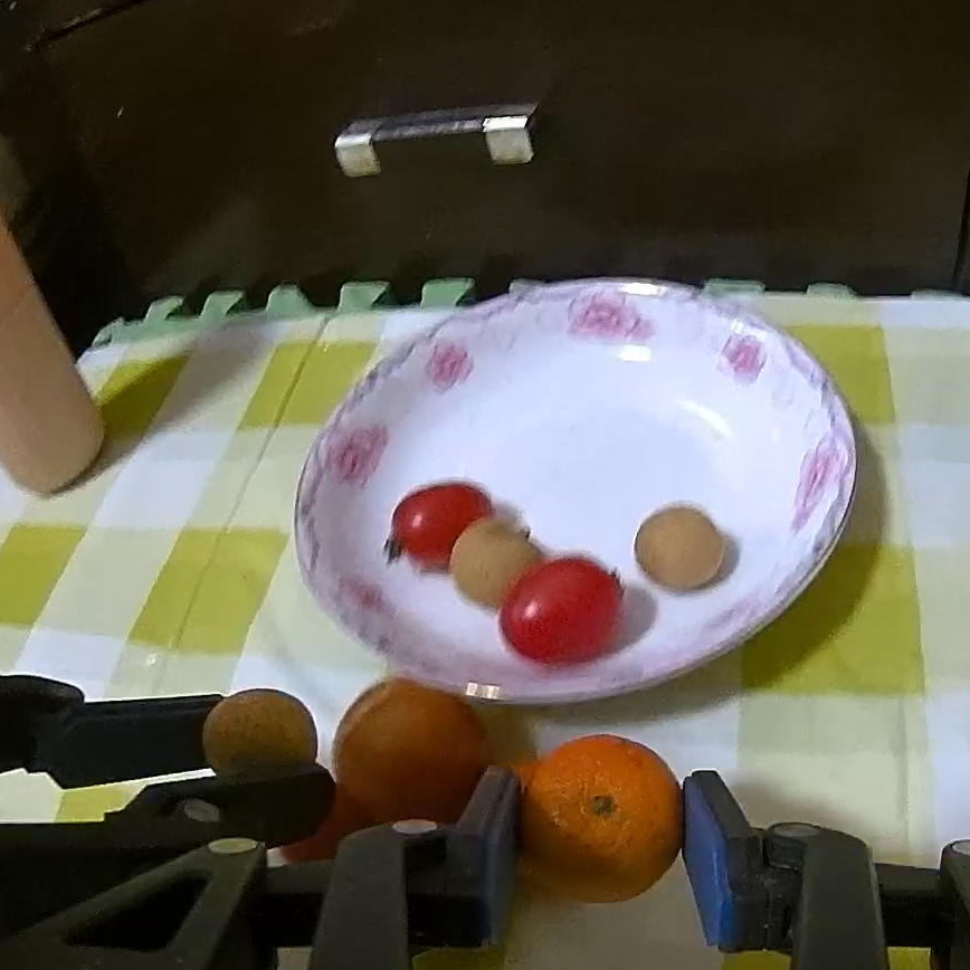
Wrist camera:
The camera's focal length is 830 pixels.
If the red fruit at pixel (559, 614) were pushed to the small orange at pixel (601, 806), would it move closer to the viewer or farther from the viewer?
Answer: closer
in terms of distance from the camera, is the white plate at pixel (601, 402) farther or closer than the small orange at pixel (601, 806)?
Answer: farther
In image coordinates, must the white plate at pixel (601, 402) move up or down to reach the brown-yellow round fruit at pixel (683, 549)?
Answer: down
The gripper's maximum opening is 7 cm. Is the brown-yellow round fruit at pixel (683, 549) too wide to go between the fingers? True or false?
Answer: false
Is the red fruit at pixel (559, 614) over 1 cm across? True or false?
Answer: true
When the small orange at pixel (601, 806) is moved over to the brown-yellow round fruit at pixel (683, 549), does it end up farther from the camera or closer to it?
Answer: farther
